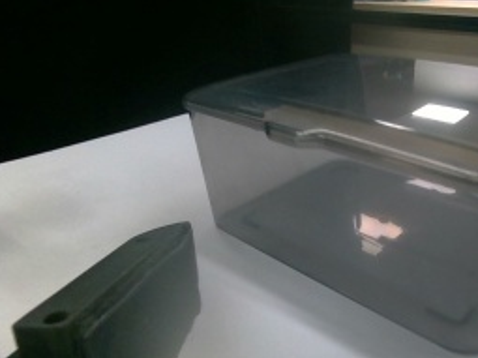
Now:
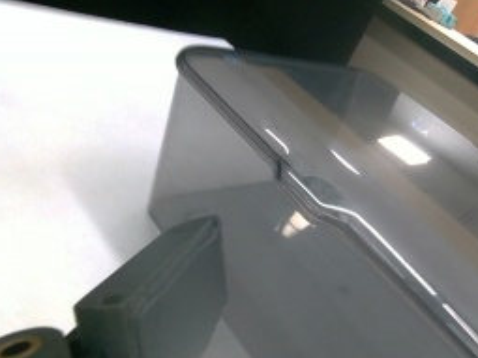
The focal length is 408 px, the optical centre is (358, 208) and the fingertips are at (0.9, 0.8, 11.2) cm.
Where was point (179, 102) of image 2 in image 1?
[197, 134]
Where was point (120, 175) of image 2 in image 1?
[188, 212]
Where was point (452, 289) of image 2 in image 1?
[400, 141]
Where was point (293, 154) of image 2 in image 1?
[274, 116]
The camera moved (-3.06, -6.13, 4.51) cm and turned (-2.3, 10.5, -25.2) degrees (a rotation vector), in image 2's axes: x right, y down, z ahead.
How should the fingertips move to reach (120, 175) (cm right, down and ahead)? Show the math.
Same point in image 1: (188, 212)
Lens distortion: small
Corrected for the turn = (188, 212) rotated by (2.3, -10.5, 25.2) degrees = (114, 98)
Disparity in y = 98 - 175 = -77 px
Pixels from centre = 98 - 208 = -110 px
Depth = (focal length * move down - pixels from centre * move ahead) / disparity = (408 * (-6.13) - (-110) * 4.51) / (-77) = (-2501.04 - (-496.1)) / (-77) = -2004.94 / (-77) = 26.0 cm
Right of the camera = (x - centre x) * depth / focal length = (120 - 358) * 26.0 / 408 = -15.2 cm
Down from the camera = (y - centre y) * depth / focal length = (175 - 208) * 26.0 / 408 = -2.1 cm
Offset = (right, down, depth) - fingertips = (-15.2, -2.1, 26.0) - (0.9, 0.8, 11.2) = (-16.1, -2.9, 14.8) cm
Is that point where the fingertips would close? no
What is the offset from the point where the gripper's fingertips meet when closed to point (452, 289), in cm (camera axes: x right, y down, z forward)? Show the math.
Same point in image 1: (400, 141)
Lens distortion: small
Corrected for the turn = (400, 141) rotated by (2.3, -10.5, 25.2) degrees = (356, 133)
Disparity in y = 133 - 289 = -156 px
Pixels from centre = 133 - 208 = -75 px
Depth = (focal length * move down - pixels from centre * move ahead) / disparity = (408 * (-6.13) - (-75) * 4.51) / (-156) = (-2501.04 - (-338.25)) / (-156) = -2162.79 / (-156) = 13.9 cm
Right of the camera = (x - centre x) * depth / focal length = (452 - 358) * 13.9 / 408 = 3.2 cm
Down from the camera = (y - centre y) * depth / focal length = (289 - 208) * 13.9 / 408 = 2.8 cm
Offset = (right, down, depth) - fingertips = (3.2, 2.8, 13.9) - (0.9, 0.8, 11.2) = (2.3, 2.0, 2.7) cm
Is that point where the fingertips would close? no
